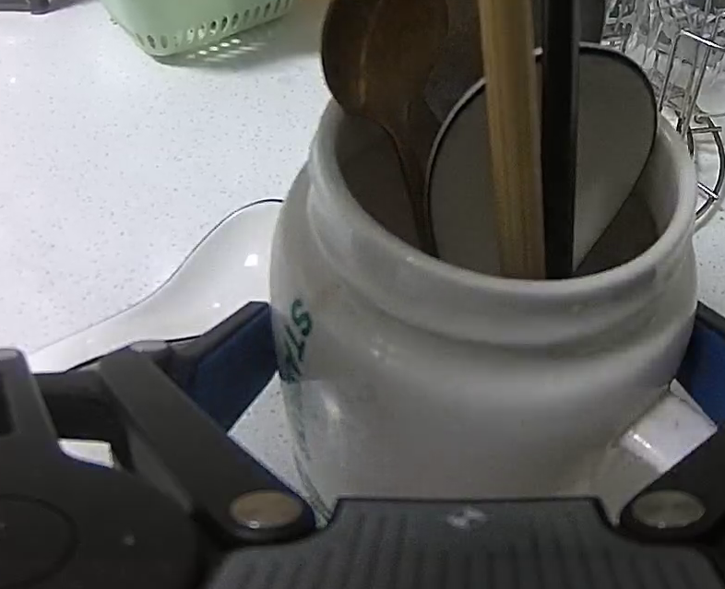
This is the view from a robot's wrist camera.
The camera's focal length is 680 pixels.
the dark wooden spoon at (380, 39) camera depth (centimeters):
10.0
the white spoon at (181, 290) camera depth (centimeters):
24.8
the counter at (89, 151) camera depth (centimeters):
29.9
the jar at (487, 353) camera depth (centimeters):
8.6
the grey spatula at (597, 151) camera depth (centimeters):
10.3
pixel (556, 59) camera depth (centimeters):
8.5
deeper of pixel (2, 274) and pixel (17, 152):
pixel (17, 152)
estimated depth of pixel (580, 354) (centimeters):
8.8
